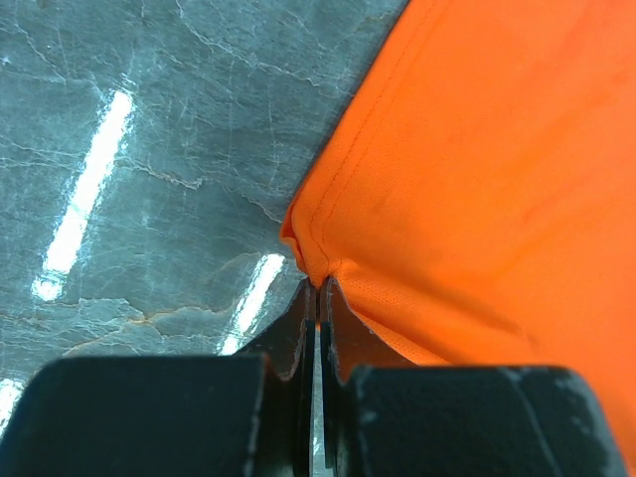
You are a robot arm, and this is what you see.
[request] distance camera point (108, 81)
[reply] 0.143 meters
[request] Please report the distance between the lens and point (19, 269).
[reply] 0.152 meters
[request] What is the distance between the camera and point (256, 16)?
[reply] 0.152 meters
[request] For this image, determine the depth of point (552, 92).
[reply] 0.205 meters
